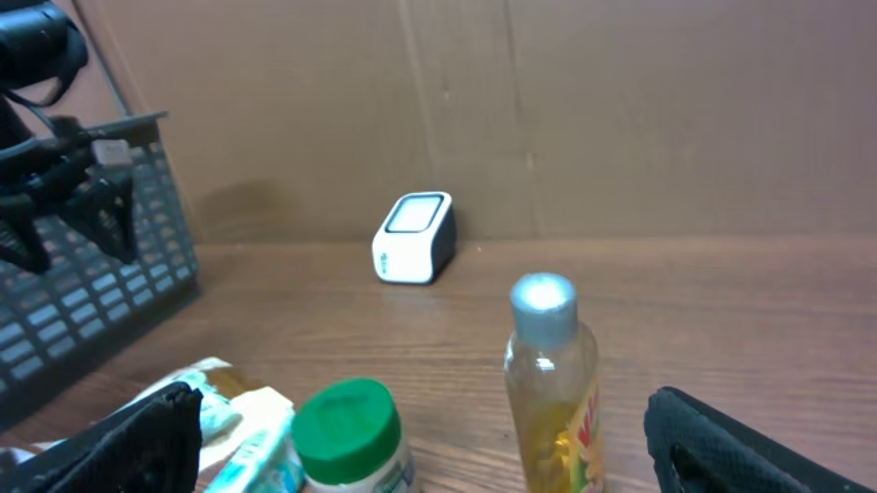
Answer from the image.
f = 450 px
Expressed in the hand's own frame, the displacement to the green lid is 5.5 cm left, 14.1 cm down and 12.7 cm forward.
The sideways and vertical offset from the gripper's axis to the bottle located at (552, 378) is 5.6 cm right and 7.6 cm down.
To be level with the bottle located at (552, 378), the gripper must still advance 9.6 cm.
